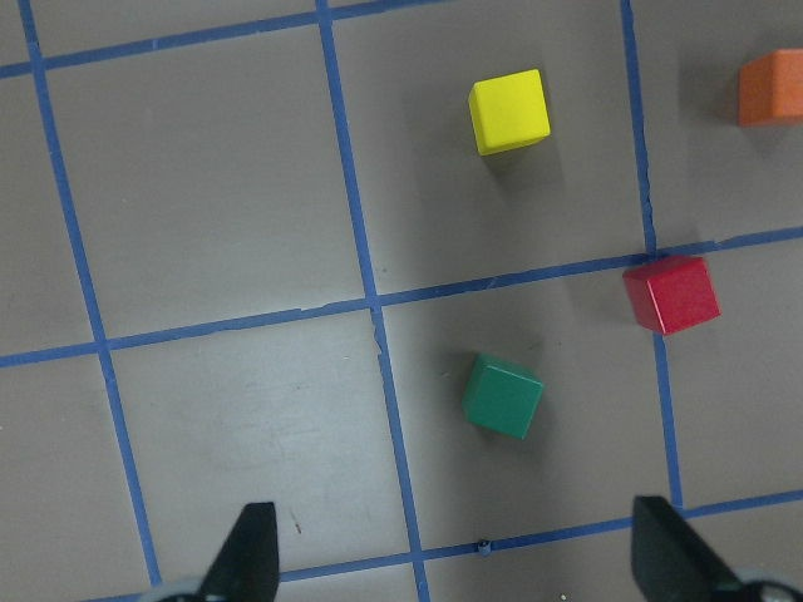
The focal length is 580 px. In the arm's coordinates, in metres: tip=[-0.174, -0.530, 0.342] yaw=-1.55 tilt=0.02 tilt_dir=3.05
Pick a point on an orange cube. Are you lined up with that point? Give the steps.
Orange cube: at (771, 80)
Spot straight below the gripper: (420, 320)
Error right in the picture: about 0.266 m
Error up in the picture: about 0.189 m
Picture right, in the arm's axes = (cos(yaw), sin(yaw)) = (cos(-1.55), sin(-1.55)) = (0.021, -1.000)
Picture up, in the arm's axes = (-sin(yaw), cos(yaw)) = (1.000, 0.021)
Move = error right * picture right + error up * picture up = 0.266 * (0.021, -1.000) + 0.189 * (1.000, 0.021) = (0.195, -0.262) m
Target = tip + move = (-0.174, -0.530) + (0.195, -0.262) = (0.021, -0.792) m
Distance to move = sqrt(0.195^2 + (-0.262)^2) = 0.327 m
Lined up (within 0.02 m)? 0.327 >= 0.02, so no
